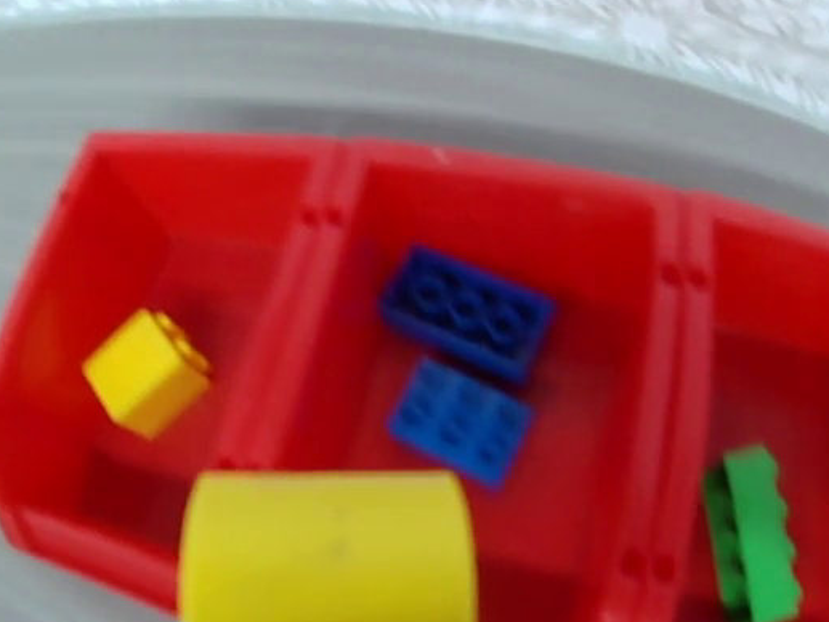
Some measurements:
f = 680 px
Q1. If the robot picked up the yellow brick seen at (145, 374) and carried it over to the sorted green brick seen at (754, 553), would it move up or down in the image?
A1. down

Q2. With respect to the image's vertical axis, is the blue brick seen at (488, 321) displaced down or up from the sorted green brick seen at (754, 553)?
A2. up

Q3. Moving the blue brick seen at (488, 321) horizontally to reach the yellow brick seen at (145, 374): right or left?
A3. left

